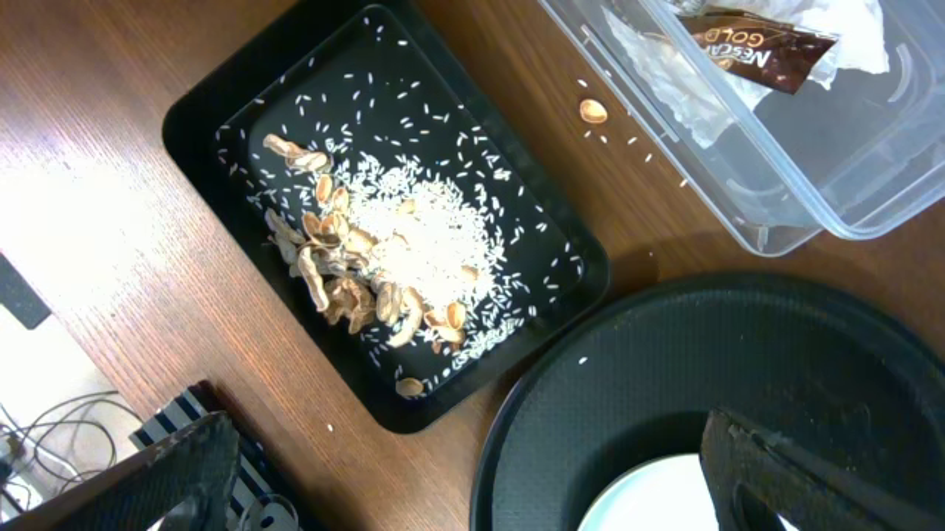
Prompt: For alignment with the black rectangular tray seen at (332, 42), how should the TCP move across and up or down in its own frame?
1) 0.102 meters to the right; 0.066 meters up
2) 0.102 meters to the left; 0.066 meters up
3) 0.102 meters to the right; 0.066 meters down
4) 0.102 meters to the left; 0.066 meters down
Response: 2

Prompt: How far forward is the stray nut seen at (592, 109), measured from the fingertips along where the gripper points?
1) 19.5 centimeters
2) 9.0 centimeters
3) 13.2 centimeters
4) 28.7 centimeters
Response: 4

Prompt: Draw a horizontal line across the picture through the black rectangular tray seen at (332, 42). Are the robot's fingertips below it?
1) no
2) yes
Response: 2

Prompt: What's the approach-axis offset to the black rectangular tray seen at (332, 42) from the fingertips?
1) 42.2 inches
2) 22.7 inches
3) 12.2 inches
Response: 3

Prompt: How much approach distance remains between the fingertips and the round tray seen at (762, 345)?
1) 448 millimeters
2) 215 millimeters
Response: 2

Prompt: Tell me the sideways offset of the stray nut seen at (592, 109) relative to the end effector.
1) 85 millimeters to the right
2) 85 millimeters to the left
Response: 1

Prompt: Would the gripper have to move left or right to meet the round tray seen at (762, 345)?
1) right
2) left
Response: 1

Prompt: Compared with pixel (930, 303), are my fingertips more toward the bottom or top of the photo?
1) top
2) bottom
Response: 2

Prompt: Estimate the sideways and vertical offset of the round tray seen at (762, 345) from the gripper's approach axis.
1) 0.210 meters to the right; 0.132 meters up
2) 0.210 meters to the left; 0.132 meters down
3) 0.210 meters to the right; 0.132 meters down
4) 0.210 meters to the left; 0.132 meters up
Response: 3

